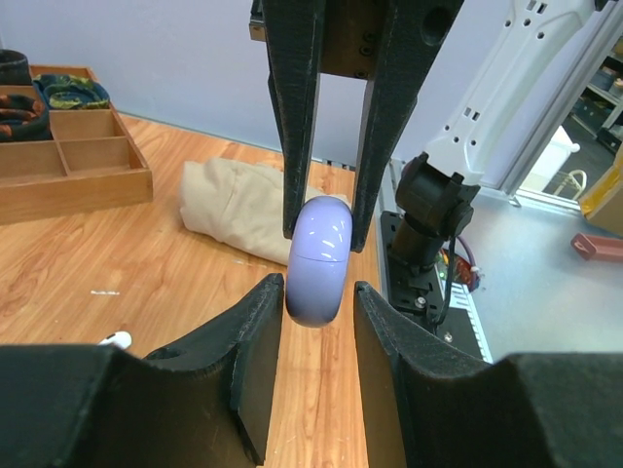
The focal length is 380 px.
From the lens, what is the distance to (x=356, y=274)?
19.27 inches

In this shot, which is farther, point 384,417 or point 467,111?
point 467,111

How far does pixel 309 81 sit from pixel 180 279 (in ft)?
1.13

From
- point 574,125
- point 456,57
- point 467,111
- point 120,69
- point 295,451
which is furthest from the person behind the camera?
point 574,125

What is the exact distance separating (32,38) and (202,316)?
662mm

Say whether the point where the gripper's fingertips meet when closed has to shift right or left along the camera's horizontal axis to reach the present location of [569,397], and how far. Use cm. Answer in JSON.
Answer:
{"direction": "right", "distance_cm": 2.2}

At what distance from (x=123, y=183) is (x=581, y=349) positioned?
611mm

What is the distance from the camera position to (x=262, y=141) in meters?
0.77

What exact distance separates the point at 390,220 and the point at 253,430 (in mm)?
519

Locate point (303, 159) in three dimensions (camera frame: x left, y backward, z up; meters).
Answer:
(0.005, -0.130, 0.027)

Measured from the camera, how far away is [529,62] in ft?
1.18

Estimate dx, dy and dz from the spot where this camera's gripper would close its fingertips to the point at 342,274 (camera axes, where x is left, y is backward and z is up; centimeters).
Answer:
(-0.9, 2.1, 0.6)

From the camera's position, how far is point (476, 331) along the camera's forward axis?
1.495 ft

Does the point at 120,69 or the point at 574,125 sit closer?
the point at 120,69

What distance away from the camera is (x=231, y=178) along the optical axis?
0.48 meters

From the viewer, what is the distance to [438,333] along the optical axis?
435mm

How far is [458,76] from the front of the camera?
0.67 meters

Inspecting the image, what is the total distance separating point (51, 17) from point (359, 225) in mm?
799

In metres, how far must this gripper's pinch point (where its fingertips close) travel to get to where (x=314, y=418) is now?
0.23

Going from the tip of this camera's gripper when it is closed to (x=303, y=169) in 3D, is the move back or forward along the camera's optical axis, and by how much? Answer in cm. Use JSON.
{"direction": "back", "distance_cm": 1.8}

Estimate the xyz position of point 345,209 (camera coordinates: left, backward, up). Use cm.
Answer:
(-1.0, -13.7, 1.0)

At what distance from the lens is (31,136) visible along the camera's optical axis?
46.2 cm

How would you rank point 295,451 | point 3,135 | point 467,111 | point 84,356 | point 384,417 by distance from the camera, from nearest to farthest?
1. point 84,356
2. point 384,417
3. point 295,451
4. point 467,111
5. point 3,135

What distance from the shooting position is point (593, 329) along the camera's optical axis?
1.692 ft

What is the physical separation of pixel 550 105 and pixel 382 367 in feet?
2.53

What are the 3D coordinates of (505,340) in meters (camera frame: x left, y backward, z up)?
(-0.229, -0.458, -0.125)

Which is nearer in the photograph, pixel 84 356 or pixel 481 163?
pixel 84 356
